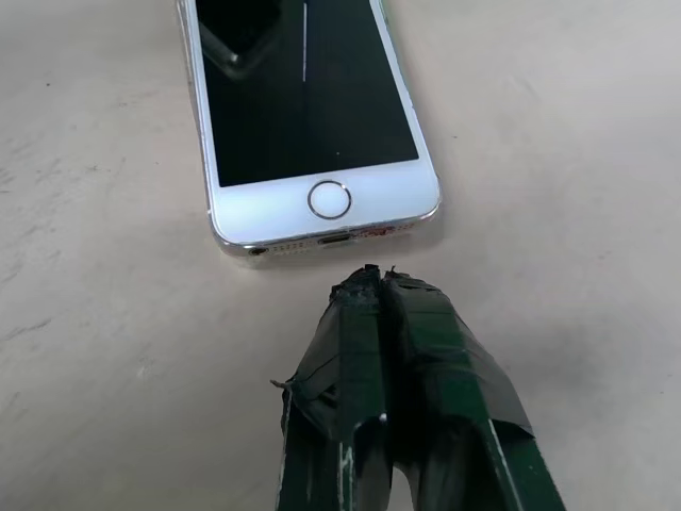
The spot at [404, 455] lies at roughly 6.5 cm from the camera.
The spot at [524, 135] lies at roughly 13.0 cm from the camera.
The spot at [44, 457] lies at roughly 9.3 cm from the camera.
The spot at [476, 275] lies at roughly 11.6 cm from the camera.
The spot at [531, 256] lies at roughly 11.8 cm from the camera.
The spot at [104, 70] lies at roughly 12.2 cm from the camera.
